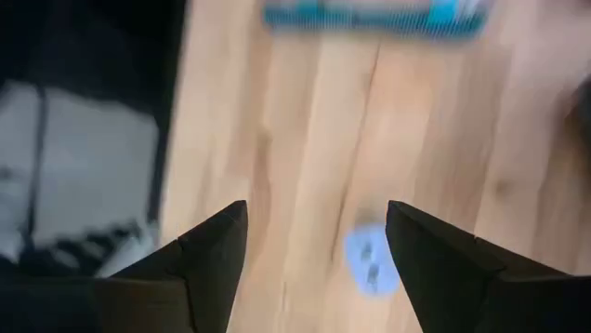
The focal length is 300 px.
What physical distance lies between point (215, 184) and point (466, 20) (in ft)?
0.77

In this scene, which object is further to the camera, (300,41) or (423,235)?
(300,41)

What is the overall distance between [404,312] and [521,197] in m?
0.11

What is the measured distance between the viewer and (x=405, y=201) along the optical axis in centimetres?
22.5

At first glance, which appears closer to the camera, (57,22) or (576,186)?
(576,186)

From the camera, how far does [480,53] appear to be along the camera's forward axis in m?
0.21

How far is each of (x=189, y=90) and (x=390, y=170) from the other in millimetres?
201

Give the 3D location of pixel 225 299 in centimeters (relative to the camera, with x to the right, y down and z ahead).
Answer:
(-1.9, 3.6, 8.1)

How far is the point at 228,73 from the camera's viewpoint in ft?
0.91

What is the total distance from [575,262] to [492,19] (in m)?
0.17

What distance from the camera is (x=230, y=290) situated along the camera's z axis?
0.281ft

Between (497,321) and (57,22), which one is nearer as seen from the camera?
(497,321)

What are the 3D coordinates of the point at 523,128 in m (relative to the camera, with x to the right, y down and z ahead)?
(0.150, -0.025, 0.198)

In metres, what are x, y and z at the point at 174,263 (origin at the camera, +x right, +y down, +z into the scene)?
(-0.025, 0.020, 0.063)

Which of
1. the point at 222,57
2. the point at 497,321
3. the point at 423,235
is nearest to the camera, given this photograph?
the point at 497,321

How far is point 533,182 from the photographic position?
7.74 inches

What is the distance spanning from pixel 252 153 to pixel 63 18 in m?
0.30

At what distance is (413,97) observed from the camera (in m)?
0.22

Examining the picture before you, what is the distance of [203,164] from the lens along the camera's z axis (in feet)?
0.94

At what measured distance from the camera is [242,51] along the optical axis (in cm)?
27.1

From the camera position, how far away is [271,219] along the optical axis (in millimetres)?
264

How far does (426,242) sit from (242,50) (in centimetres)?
24.2

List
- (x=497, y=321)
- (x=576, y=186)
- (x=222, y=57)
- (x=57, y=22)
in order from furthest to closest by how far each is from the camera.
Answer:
(x=57, y=22) > (x=222, y=57) > (x=576, y=186) > (x=497, y=321)
